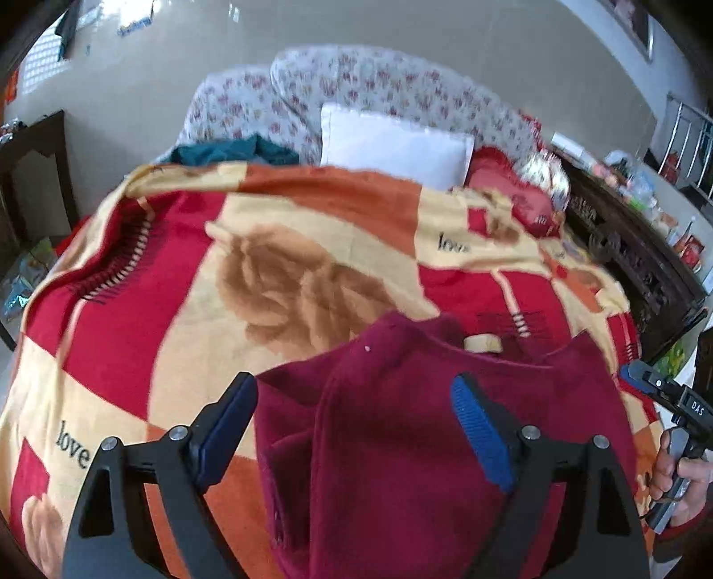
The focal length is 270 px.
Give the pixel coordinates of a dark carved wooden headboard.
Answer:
(633, 254)

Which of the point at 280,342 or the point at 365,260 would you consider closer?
the point at 280,342

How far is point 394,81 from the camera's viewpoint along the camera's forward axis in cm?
55.5

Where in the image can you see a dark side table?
(46,139)

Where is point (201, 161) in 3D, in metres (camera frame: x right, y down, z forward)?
(-0.304, -0.274, 0.429)

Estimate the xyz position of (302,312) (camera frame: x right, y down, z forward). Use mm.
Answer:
(-44, 10, 225)

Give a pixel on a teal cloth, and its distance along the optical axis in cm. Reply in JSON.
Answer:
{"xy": [231, 151], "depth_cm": 47.9}

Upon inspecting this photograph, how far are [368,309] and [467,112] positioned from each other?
2.419 ft

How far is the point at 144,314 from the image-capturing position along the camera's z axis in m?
0.175

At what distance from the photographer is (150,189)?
0.250 metres

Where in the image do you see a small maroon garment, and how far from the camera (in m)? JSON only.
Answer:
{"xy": [392, 467], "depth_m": 0.136}

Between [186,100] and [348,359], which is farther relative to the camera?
[186,100]

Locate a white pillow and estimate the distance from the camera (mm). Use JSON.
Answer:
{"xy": [392, 147], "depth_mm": 565}

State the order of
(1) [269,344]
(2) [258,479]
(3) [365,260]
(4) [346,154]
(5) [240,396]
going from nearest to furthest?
(5) [240,396]
(2) [258,479]
(1) [269,344]
(3) [365,260]
(4) [346,154]

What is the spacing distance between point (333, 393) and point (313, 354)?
0.053m

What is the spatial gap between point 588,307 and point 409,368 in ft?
1.687

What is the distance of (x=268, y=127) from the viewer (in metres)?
0.567

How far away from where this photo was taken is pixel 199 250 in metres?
0.232

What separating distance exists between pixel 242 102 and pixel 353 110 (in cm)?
29.3

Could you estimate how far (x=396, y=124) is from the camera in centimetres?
58.0

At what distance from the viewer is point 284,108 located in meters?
0.561

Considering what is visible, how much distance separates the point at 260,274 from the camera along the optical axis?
23.2cm
